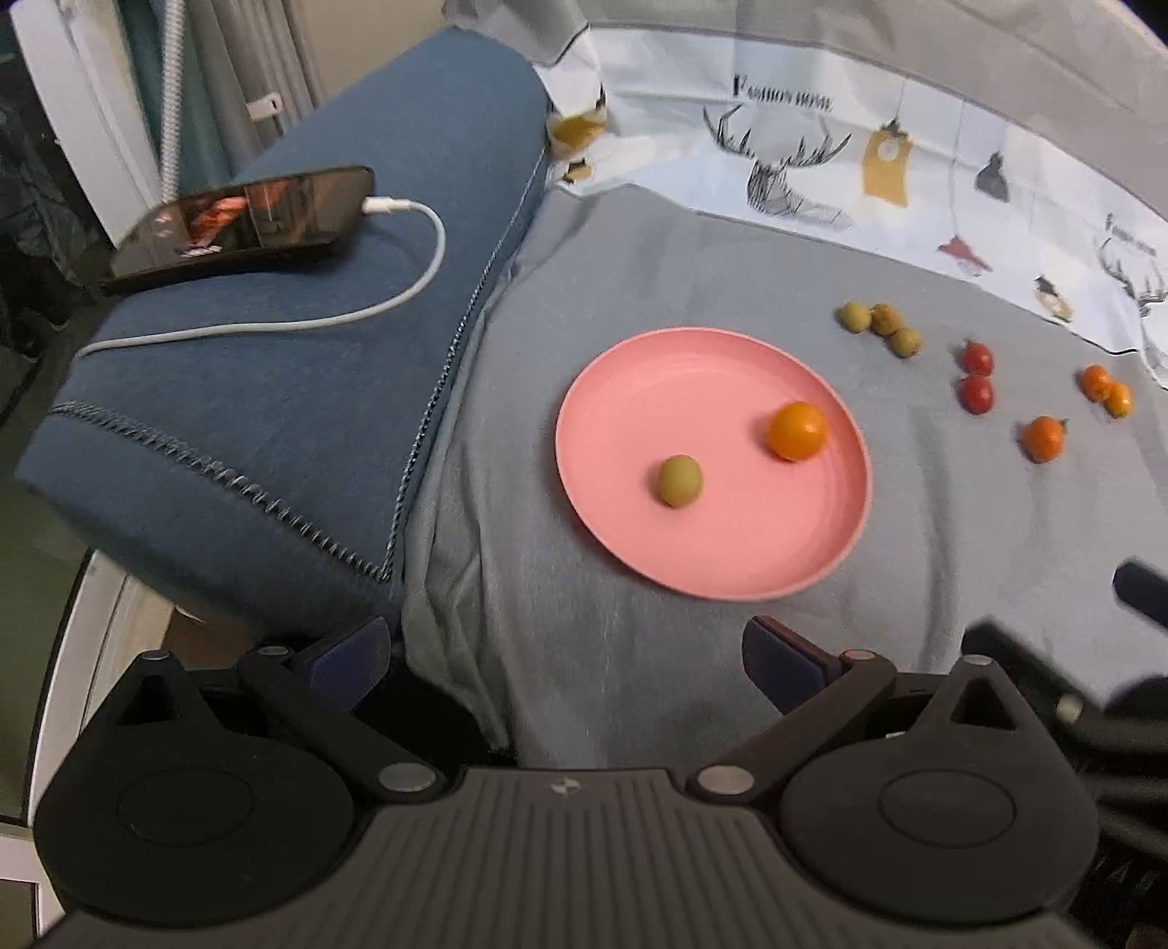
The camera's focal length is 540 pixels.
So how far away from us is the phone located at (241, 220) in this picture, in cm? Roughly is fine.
22cm
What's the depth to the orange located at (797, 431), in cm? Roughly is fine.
32cm
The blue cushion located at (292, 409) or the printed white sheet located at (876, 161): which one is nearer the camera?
the blue cushion
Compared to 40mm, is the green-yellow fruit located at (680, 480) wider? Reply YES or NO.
NO
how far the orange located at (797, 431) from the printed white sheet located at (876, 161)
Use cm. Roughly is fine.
48cm
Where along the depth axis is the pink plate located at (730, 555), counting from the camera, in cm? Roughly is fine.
30cm
